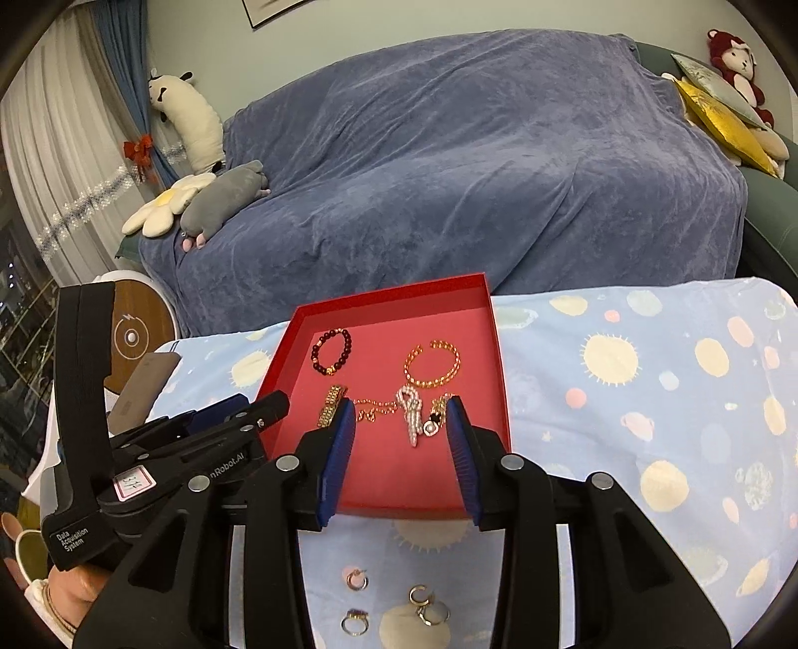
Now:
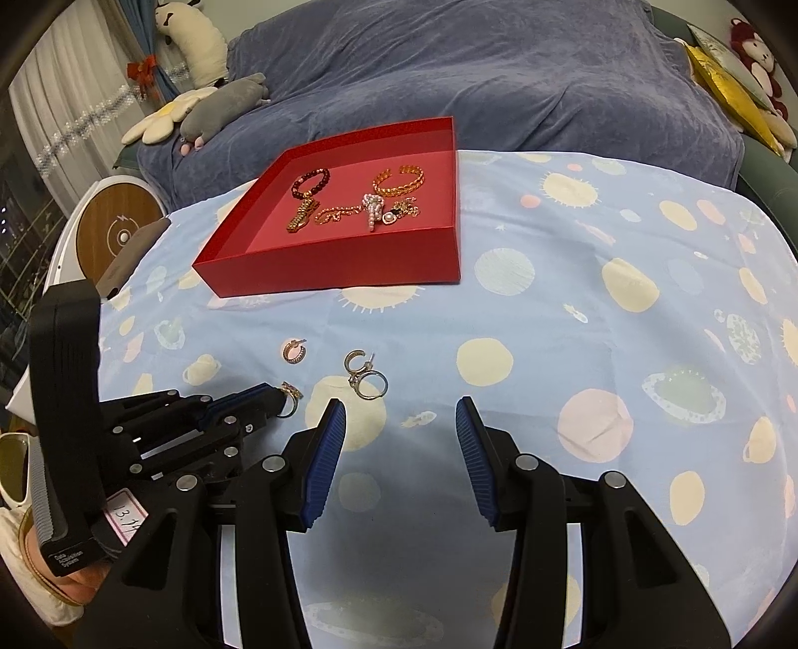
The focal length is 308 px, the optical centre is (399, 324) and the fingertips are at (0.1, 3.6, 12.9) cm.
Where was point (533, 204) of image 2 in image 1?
[579, 403]
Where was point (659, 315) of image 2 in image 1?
[685, 516]
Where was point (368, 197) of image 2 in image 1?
[404, 396]
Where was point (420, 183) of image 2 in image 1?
[456, 370]
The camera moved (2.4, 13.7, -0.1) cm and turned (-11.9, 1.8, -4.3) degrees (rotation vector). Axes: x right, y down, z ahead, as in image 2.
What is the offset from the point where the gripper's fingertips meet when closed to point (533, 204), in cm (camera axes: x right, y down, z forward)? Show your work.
Same point in image 1: (579, 403)
Lens distortion: too large to triangulate
Depth ~ 24.7 cm
Right of the camera ~ 12.3 cm
Down from the camera ~ -10.9 cm
Offset = (right, down, depth) - fingertips = (12.3, -10.9, 24.7) - (0.1, 3.6, 12.9) = (12.2, -14.5, 11.8) cm
Between the fingers? no
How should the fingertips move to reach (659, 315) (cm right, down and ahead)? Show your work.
Same point in image 1: (685, 516)
Lens distortion: too large to triangulate
Depth ~ 16.0 cm
Right of the camera ~ 18.4 cm
Down from the camera ~ -0.6 cm
Offset = (right, down, depth) - fingertips = (18.4, -0.6, 16.0) - (0.1, 3.6, 12.9) = (18.3, -4.2, 3.1) cm
Between the fingers? no
